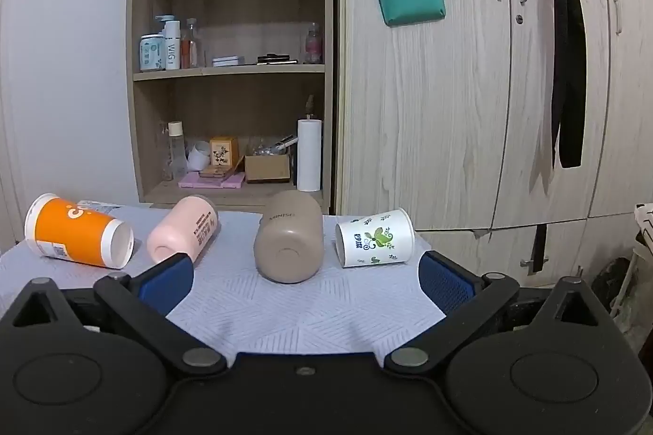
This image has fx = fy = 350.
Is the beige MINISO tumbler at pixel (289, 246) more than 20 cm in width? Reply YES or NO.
NO
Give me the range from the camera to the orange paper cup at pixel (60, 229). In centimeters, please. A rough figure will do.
Approximately 34 cm
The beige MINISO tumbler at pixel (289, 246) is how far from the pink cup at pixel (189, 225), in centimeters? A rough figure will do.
Approximately 12 cm
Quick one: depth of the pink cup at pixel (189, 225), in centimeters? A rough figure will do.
Approximately 38 cm
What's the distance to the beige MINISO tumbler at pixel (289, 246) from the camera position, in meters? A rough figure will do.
Approximately 0.35 m
